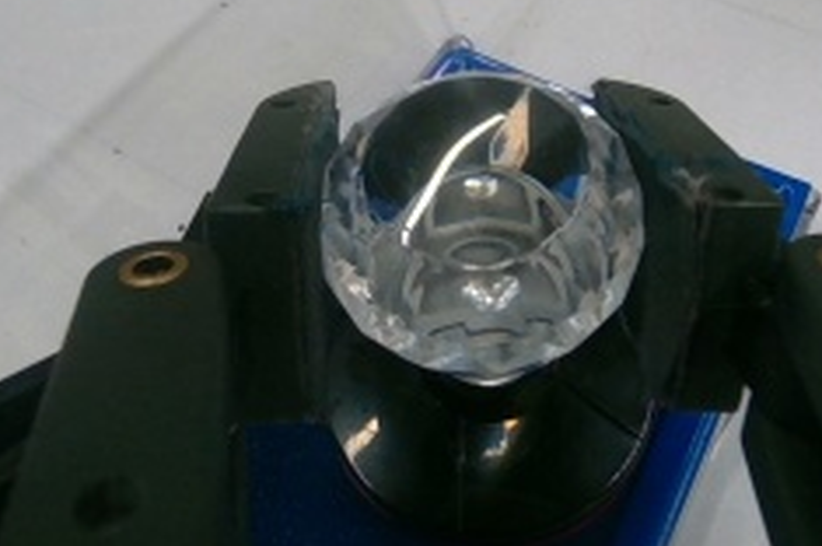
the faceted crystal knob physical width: 37 millimeters.
